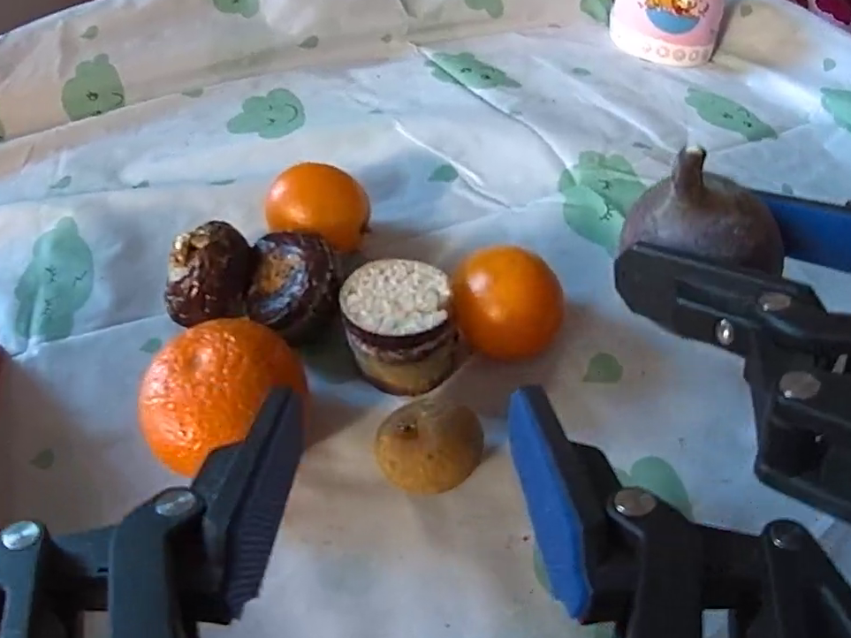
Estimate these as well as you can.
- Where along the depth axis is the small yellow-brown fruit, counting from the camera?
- 125 mm.
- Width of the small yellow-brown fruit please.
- 28 mm.
